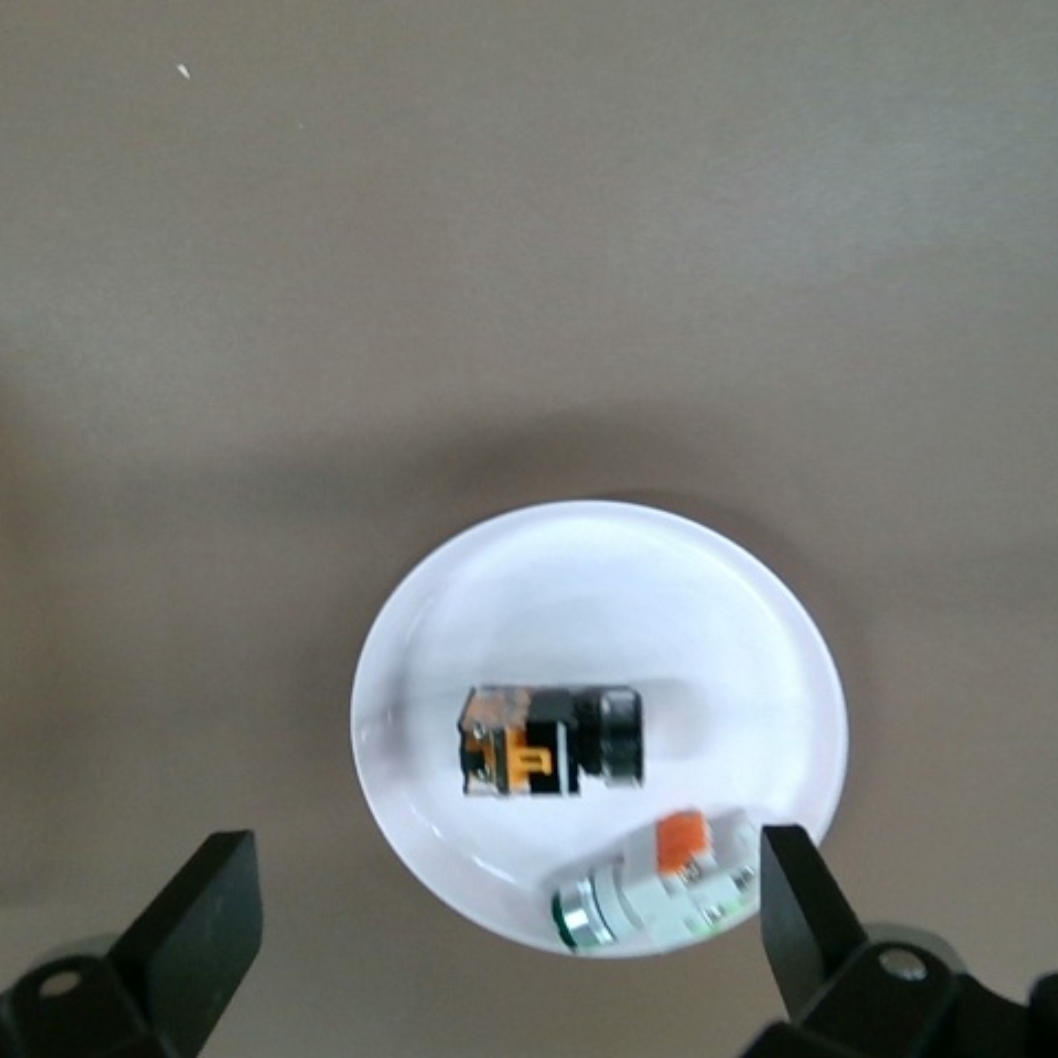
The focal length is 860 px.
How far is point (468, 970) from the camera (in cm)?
36.8
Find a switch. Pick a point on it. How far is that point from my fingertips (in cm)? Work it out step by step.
Where the fingertips would meet: at (508, 843), depth ~ 16.4 cm
Switch: at (549, 739), depth ~ 30.0 cm
Ahead = object depth - fingertip depth = 30.0 - 16.4 = 13.6 cm
Right of the fingertips ~ 0.6 cm
Down from the fingertips ~ 1.3 cm
Straight-line distance = sqrt(ahead**2 + right**2 + down**2) = sqrt(13.6**2 + 0.6**2 + 1.3**2) = 13.7 cm
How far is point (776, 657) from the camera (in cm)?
31.4
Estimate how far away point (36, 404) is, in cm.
33.0
